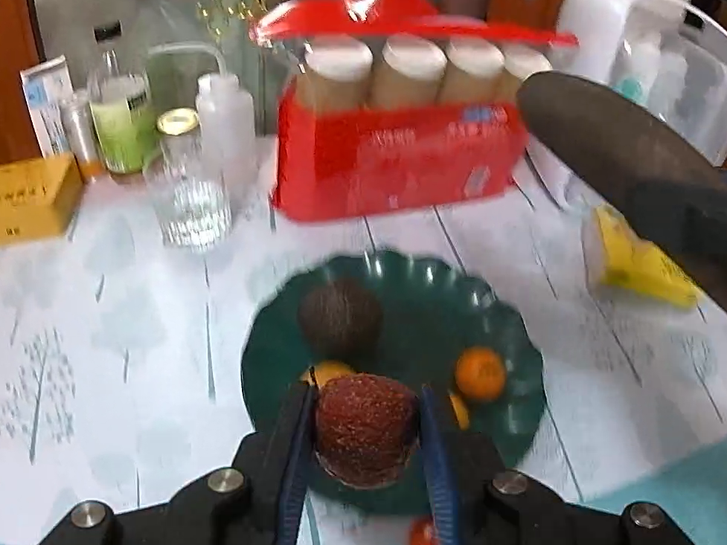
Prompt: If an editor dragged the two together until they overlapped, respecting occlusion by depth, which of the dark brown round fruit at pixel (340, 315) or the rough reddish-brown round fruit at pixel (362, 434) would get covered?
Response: the dark brown round fruit

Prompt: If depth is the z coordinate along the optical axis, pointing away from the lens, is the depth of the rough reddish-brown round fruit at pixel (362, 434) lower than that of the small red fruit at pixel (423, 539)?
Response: yes

